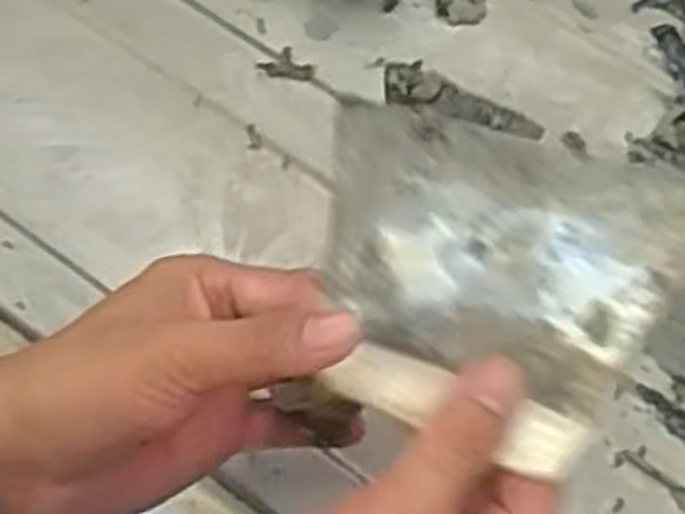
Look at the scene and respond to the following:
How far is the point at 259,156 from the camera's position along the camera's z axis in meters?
0.567

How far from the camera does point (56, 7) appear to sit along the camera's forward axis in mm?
606

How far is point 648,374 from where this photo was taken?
51.3 centimetres

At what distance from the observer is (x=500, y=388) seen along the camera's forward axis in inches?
13.60

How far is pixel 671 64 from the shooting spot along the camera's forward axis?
0.580 m

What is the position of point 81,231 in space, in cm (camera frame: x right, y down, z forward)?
(-13.1, -1.3, 55.7)

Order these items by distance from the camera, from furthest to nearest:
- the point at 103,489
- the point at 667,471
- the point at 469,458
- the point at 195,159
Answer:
1. the point at 195,159
2. the point at 667,471
3. the point at 103,489
4. the point at 469,458

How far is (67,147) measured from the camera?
572 mm

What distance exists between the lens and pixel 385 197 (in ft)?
1.254

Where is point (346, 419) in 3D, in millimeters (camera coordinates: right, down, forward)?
(1, 60, 413)

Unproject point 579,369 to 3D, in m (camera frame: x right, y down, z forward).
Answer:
(0.073, 0.035, 0.343)

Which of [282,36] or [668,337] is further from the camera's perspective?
[282,36]

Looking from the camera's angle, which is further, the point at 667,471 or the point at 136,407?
the point at 667,471

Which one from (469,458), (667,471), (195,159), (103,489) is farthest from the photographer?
(195,159)

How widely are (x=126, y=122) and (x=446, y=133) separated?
0.250 metres

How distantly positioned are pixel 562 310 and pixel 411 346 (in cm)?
5.3

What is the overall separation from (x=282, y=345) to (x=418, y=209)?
0.227 feet

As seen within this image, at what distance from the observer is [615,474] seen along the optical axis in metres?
0.501

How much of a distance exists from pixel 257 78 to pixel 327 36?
1.87 inches

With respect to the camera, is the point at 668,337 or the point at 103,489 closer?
the point at 103,489

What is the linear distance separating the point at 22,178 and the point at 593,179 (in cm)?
32.5

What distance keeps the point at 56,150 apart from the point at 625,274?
0.334m

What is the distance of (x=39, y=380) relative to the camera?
35.6 cm
